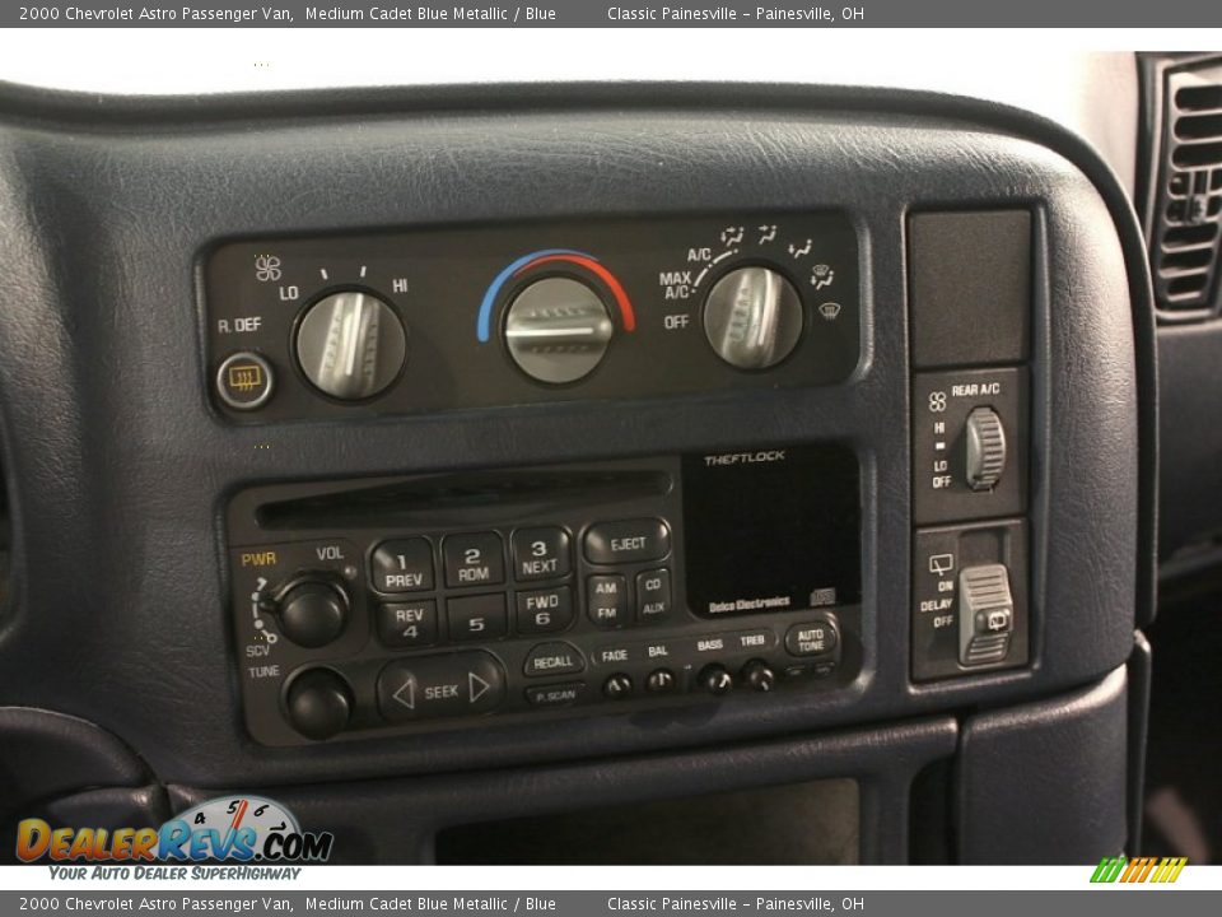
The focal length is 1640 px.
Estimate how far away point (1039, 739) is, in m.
0.574
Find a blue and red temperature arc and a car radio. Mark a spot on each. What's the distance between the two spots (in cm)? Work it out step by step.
Blue and red temperature arc: at (550, 259), depth ≈ 51.1 cm
Car radio: at (544, 592), depth ≈ 52.4 cm
Offset in the image plane ≈ 10.5 cm
Depth offset = 52.4 - 51.1 = 1.3 cm
Distance = √(offset in the image plane² + depth offset²) = √(10.5² + 1.3²) = 10.6 cm
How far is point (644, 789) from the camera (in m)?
0.554
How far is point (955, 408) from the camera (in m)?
0.540
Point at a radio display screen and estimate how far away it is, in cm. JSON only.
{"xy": [772, 530], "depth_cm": 54.1}
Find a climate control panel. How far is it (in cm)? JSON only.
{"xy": [531, 315], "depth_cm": 50.9}
